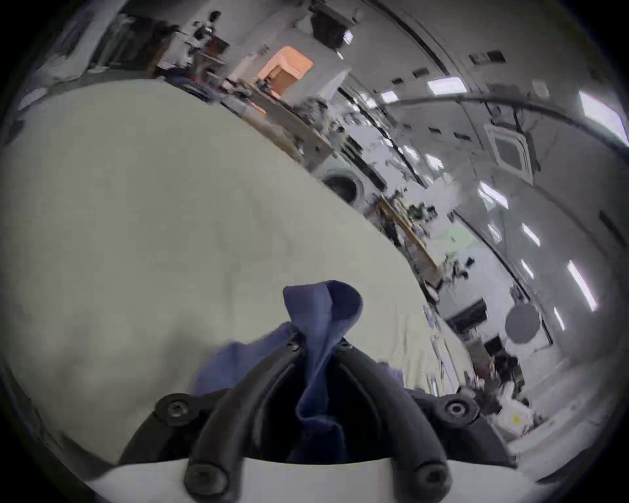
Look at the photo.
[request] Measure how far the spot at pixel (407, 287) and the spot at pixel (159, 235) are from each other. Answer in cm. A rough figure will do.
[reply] 105 cm.
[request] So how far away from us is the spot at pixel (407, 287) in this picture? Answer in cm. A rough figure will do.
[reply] 93 cm.
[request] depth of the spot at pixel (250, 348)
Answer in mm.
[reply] 206 mm.
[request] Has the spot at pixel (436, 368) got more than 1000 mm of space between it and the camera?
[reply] No.
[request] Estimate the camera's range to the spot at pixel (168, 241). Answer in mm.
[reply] 207 mm.
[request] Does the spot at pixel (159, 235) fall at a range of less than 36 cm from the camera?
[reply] Yes.
